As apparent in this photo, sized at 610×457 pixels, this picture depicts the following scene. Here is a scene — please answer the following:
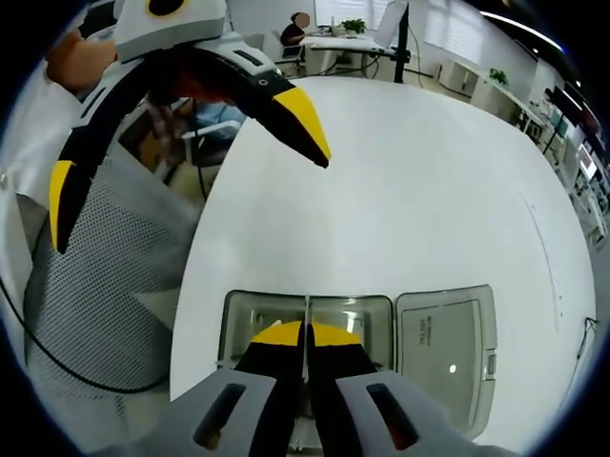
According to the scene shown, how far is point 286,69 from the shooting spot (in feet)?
8.64

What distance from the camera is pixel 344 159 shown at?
10.20 inches

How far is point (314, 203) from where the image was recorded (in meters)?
0.22

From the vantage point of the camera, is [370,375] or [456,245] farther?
[456,245]

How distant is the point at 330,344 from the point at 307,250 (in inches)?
4.59

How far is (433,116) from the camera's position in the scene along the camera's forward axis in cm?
34.0

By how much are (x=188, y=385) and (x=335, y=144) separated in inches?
13.96

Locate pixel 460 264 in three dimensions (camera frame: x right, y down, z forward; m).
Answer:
(0.171, 0.034, 0.173)

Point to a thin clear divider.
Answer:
[300,310]

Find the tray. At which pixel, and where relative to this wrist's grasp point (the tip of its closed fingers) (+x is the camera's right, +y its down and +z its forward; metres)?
[239,319], offset (-0.054, 0.003, 0.011)

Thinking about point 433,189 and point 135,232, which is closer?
point 135,232

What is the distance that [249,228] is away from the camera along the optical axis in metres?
0.21

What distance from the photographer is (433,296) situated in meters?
0.13

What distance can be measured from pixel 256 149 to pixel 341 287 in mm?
232

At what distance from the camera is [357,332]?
0.15 meters

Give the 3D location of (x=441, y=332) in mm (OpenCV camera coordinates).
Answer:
(110, 80, 121)

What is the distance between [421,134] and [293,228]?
29.9 cm

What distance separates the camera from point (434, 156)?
26.2cm

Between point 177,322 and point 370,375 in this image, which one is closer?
point 370,375
